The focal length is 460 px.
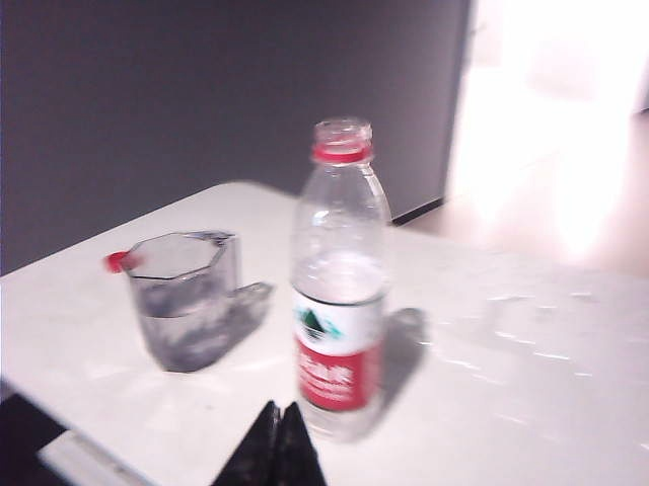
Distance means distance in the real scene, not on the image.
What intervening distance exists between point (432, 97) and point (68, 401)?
91.89 inches

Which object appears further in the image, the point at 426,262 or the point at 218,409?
the point at 426,262

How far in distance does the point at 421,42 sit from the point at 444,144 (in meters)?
0.666

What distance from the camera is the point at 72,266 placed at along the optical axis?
575 mm

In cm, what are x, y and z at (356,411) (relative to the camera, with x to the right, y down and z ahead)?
(1.9, 12.1, 32.9)

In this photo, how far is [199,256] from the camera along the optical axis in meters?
0.408

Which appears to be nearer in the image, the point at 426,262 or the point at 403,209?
the point at 426,262

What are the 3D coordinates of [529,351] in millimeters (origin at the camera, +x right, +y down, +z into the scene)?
(187, 103, 434)

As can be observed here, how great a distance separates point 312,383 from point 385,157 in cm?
207.0

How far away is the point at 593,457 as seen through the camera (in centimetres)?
33.3

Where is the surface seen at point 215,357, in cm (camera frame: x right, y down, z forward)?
(-10.5, 10.6, 42.1)

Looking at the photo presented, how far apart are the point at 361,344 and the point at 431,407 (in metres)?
0.119

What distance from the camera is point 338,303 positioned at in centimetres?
27.9

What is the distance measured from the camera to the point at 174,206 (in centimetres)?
74.7

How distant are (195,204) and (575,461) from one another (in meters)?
0.617

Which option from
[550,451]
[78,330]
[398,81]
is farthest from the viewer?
[398,81]

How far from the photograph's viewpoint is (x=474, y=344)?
0.443m

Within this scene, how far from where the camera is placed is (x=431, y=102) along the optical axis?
241.7 cm

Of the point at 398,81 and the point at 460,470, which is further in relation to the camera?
the point at 398,81

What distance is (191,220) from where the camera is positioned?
0.698 meters

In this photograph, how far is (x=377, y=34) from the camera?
76.43 inches

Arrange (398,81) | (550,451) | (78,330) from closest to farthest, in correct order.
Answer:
(550,451), (78,330), (398,81)

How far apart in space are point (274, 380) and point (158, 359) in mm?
106
